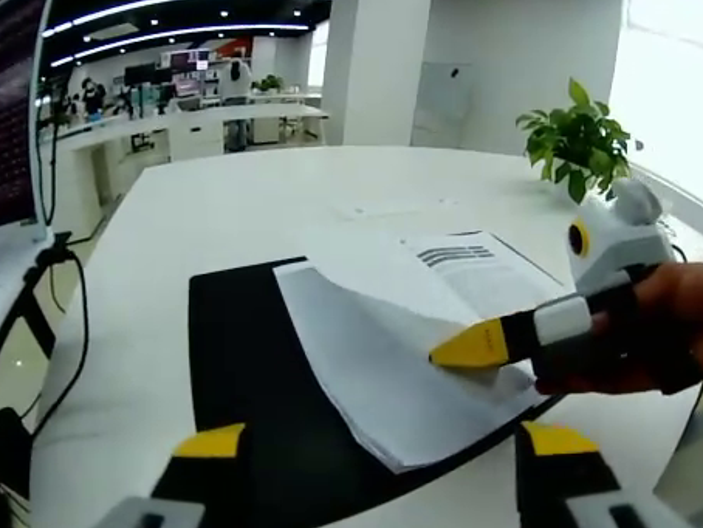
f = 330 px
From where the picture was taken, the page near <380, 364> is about 0.283m away.
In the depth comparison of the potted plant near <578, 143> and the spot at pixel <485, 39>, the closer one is the potted plant near <578, 143>.
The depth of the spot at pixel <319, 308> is 0.348m.
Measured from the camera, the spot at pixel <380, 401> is 0.247m away.
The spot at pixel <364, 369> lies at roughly 0.277m from the camera.
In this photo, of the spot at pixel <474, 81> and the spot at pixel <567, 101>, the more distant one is the spot at pixel <474, 81>.
